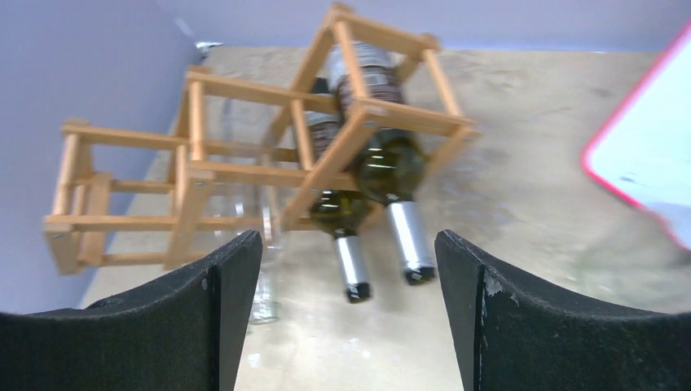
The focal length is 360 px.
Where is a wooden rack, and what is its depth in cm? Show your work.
Pixel: (80, 221)
Endpoints: (46, 238), (439, 65)
Size in the image = √((439 - 46)² + (238 - 65)²) = 429 px
Real size ≈ 40.3 cm
Depth = focal length · real size / size in the image = 360 · 40.3 / 429 = 33.8 cm
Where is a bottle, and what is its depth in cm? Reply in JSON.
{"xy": [389, 162], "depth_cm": 31.6}
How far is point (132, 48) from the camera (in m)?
0.635
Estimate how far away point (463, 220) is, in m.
0.452
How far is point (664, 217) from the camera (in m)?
0.365
